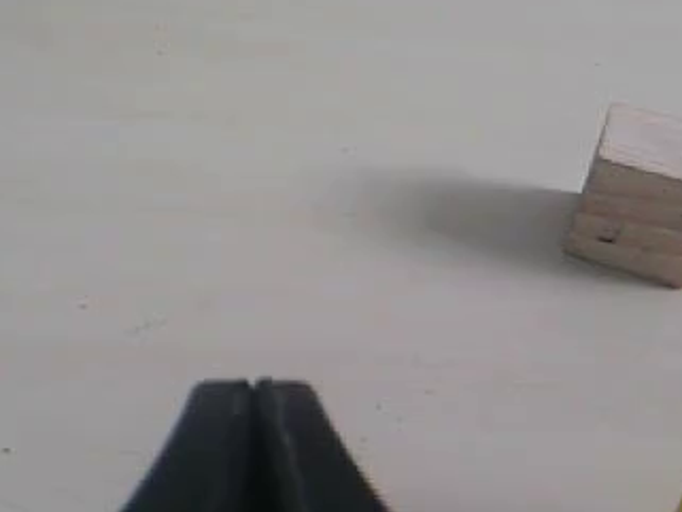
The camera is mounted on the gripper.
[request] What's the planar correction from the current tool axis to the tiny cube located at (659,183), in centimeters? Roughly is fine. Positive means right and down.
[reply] +16, +7
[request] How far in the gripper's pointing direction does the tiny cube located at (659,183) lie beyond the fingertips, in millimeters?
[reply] 278
